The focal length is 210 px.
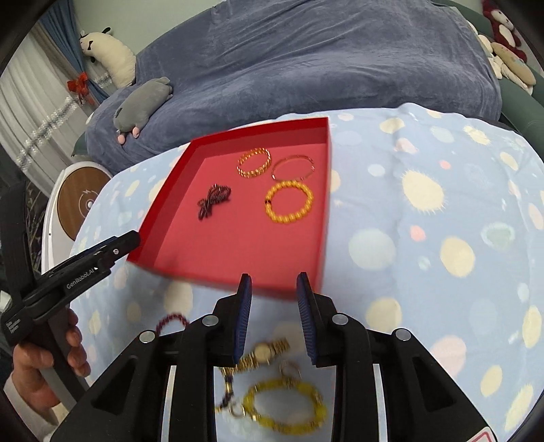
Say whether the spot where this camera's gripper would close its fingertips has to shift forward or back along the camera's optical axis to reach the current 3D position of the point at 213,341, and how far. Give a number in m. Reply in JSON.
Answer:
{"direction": "back", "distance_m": 0.060}

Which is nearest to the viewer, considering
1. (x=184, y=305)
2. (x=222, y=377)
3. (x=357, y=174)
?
(x=222, y=377)

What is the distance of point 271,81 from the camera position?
2.189 ft

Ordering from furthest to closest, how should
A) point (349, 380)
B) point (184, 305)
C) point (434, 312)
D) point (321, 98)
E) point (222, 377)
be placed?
point (321, 98) → point (184, 305) → point (222, 377) → point (434, 312) → point (349, 380)

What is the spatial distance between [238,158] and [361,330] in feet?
1.08

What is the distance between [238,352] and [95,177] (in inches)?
52.77

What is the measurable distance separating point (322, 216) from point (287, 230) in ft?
0.14

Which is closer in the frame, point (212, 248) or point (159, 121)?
point (212, 248)

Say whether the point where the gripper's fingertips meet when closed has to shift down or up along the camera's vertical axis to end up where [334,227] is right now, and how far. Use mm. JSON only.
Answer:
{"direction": "up", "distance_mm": 37}

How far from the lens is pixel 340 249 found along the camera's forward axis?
0.21 meters

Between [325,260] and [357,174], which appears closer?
[325,260]

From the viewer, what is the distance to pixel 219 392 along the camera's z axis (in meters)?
0.16

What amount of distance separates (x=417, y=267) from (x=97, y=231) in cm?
63.7

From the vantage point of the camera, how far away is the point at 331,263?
20.3 cm

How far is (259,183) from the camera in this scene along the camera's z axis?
11.51 inches

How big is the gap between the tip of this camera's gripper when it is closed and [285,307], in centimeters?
7.5

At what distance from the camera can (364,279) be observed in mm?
183

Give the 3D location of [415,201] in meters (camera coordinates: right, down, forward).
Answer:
(0.167, -0.032, 0.205)

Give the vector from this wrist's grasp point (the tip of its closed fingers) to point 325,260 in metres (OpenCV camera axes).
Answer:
(0.052, -0.005, 0.077)

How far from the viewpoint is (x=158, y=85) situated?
90.3 centimetres

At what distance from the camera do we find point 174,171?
0.30 metres

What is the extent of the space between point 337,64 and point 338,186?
703 mm

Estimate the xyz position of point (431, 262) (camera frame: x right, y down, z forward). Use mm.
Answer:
(158, 34, 166)

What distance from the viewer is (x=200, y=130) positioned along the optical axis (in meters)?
0.80

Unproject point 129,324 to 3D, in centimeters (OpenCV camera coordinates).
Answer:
(-20.9, 13.8, 23.1)

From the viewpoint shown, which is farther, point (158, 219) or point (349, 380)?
point (158, 219)
